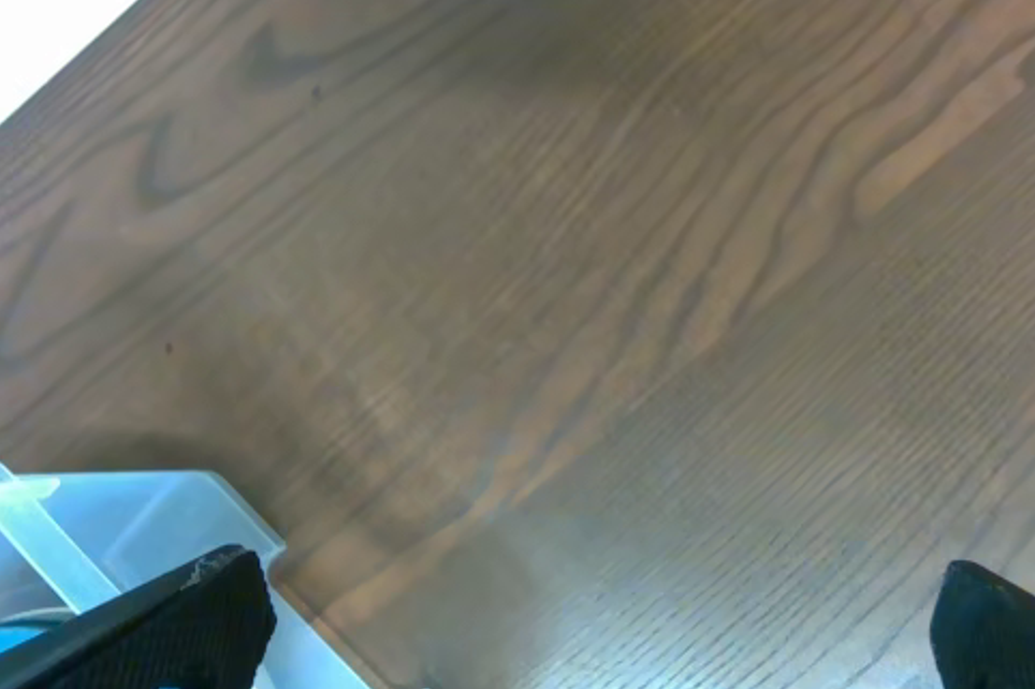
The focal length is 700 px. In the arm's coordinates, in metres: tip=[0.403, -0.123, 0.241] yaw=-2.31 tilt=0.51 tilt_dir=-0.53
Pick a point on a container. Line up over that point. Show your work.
Container: pixel (39, 520)
Going straight down, the gripper lands at: (652, 465)
Gap right in the picture: about -0.209 m
Gap up in the picture: about -0.013 m
Picture right, in the arm's axes = (cos(yaw), sin(yaw)) = (cos(-2.31), sin(-2.31)) = (-0.674, -0.739)
Picture up, in the arm's axes = (-sin(yaw), cos(yaw)) = (0.739, -0.674)
Move = gap right * picture right + gap up * picture up = -0.209 * (-0.674, -0.739) + (-0.013) * (0.739, -0.674) = (0.131, 0.163) m
Target = tip + move = (0.403, -0.123) + (0.131, 0.163) = (0.534, 0.040) m
Length of the move = sqrt(0.131^2 + 0.163^2) = 0.209 m
Lined up already (within 0.02 m)? 0.209 >= 0.02, so no
